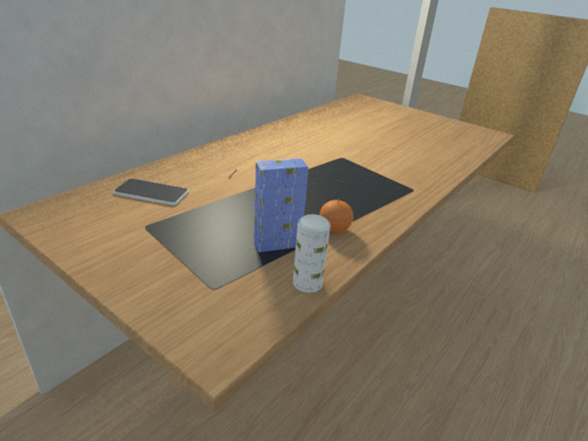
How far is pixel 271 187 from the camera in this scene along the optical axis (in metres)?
0.784

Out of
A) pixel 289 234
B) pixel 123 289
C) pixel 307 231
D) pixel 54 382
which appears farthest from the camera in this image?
pixel 54 382

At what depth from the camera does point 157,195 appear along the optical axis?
1.000 metres

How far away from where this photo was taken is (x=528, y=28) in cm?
242.3

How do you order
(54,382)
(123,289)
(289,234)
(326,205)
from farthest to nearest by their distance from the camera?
(54,382)
(326,205)
(289,234)
(123,289)

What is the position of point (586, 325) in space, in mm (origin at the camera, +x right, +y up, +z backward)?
(1167, -418, -1741)

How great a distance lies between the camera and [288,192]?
800 mm

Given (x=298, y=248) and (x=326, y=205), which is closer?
(x=298, y=248)

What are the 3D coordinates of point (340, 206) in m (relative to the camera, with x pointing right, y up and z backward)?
(0.096, 0.030, -0.900)

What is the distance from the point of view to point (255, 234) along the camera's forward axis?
86.1 cm

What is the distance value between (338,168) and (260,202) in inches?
18.39

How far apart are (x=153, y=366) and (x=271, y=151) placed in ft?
2.636

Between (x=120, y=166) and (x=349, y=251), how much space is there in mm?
733

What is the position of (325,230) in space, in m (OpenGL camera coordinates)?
(0.051, -0.016, -0.699)

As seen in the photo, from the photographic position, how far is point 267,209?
806 mm

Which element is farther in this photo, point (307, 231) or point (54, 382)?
point (54, 382)

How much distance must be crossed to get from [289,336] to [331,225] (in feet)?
0.932

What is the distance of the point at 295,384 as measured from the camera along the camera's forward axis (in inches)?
55.58

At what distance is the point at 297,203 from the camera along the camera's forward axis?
2.691 feet

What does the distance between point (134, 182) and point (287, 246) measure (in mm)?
435

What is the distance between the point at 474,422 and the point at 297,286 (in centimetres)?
94.3

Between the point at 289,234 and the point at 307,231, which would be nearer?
the point at 307,231

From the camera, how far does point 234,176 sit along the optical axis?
113.0 cm
